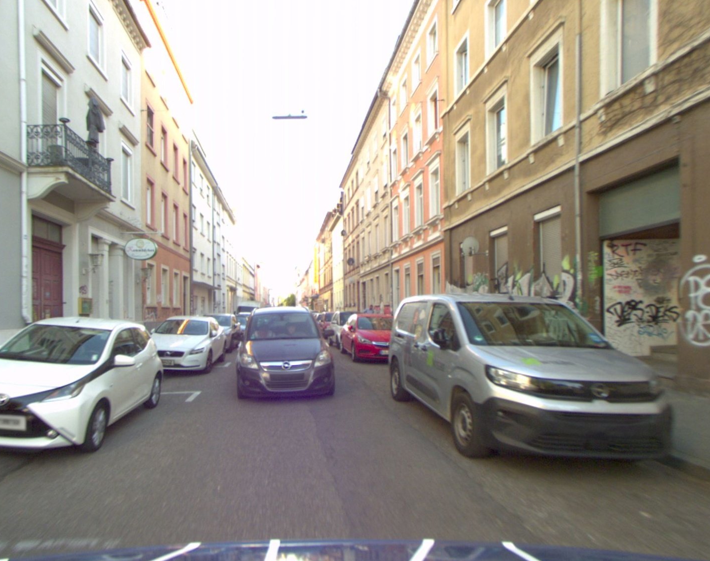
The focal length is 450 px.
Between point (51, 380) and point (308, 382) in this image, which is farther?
point (308, 382)

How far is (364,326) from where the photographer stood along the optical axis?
47.7ft

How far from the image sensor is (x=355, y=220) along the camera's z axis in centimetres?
4148

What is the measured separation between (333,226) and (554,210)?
45430 mm

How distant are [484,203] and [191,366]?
10.2 m

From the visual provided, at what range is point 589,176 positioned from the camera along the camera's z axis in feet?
33.9

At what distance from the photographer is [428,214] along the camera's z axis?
20.8 metres

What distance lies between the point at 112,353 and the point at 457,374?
4.28m

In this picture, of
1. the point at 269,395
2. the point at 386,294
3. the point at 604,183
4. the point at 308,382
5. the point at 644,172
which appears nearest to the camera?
the point at 269,395

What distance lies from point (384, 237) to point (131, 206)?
16.9 meters

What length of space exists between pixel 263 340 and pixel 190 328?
11.9 ft

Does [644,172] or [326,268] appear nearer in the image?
[644,172]

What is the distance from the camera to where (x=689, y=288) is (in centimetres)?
800

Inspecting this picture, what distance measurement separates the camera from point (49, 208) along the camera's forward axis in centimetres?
995

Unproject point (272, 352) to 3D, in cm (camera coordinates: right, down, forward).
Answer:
(-148, 127, 779)

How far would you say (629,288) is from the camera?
1032 centimetres

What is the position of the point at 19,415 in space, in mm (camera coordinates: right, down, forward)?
(-3408, 1361, 4004)

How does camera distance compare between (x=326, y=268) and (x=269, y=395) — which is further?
(x=326, y=268)

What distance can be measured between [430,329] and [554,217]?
655 centimetres

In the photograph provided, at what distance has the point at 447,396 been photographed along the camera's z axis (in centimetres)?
533

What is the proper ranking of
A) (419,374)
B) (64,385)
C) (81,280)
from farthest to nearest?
1. (81,280)
2. (419,374)
3. (64,385)

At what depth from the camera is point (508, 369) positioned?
481cm

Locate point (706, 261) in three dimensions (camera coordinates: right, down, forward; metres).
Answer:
(5.00, -0.23, 7.72)
